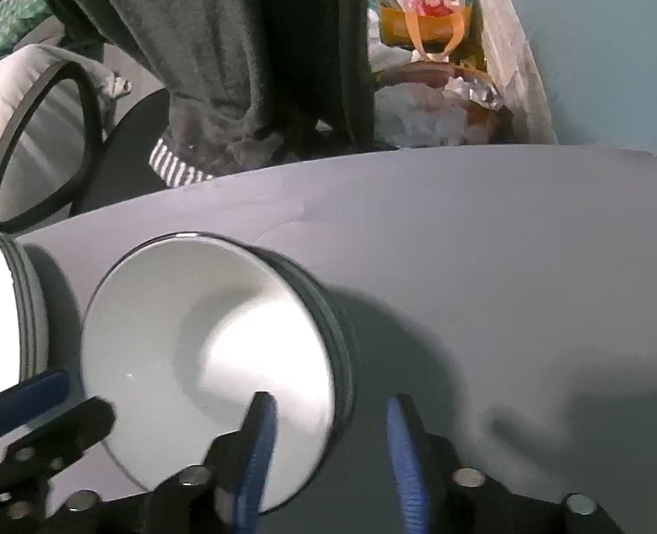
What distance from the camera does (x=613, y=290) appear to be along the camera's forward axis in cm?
18.1

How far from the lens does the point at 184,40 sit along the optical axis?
1.050 feet

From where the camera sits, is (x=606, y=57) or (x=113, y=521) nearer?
(x=113, y=521)

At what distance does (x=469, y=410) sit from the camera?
19.5 cm

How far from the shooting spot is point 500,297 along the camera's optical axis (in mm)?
195

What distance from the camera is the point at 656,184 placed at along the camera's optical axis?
0.17m

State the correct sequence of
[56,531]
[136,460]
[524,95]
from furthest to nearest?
[524,95] → [136,460] → [56,531]

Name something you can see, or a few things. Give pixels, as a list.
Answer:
- bowls (197, 342)

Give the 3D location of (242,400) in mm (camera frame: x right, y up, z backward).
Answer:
(-43, -65, -180)

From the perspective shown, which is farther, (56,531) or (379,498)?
(379,498)

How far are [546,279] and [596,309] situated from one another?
38mm

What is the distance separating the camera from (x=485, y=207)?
198mm

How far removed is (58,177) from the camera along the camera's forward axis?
2.848ft

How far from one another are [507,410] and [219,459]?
0.558 feet

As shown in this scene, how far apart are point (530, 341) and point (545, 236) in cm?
5.9

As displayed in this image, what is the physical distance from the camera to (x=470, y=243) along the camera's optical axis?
199 millimetres

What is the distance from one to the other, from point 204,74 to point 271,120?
0.305ft

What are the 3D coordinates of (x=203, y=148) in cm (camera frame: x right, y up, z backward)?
(-15.9, 15.5, -46.6)
